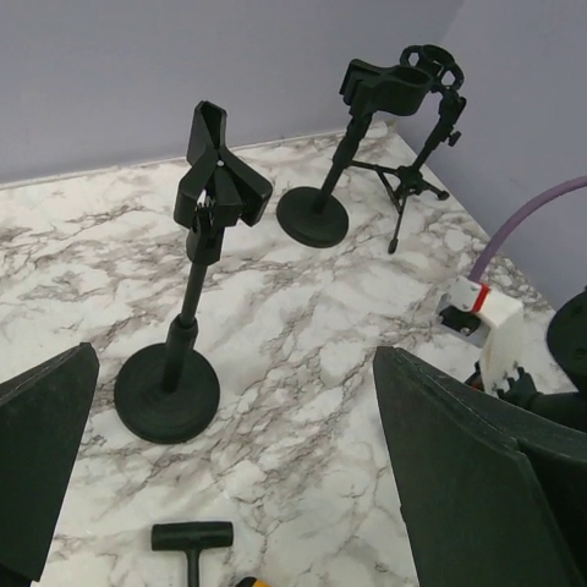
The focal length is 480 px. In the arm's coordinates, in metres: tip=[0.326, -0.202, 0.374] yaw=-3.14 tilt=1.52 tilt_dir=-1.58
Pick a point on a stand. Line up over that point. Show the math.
Stand: at (166, 388)
Going straight down, the gripper lands at: (154, 547)
Offset right in the picture ~ -0.007 m (measured parallel to the ground, though from here the point appears right of the landing spot)
Offset up in the picture ~ 0.145 m
Picture right, in the arm's axes = (cos(yaw), sin(yaw)) = (cos(-3.14), sin(-3.14)) = (-1.000, -0.002)
Picture up, in the arm's axes = (-sin(yaw), cos(yaw)) = (0.002, -1.000)
Move = offset right * picture right + offset up * picture up = -0.007 * (-1.000, -0.002) + 0.145 * (0.002, -1.000) = (0.007, -0.145) m
Target = tip + move = (0.326, -0.202) + (0.007, -0.145) = (0.333, -0.347) m
Distance to move = sqrt(0.007**2 + (-0.145)**2) = 0.145 m
Lined up before moving (within 0.02 m)? 0.145 >= 0.02, so no
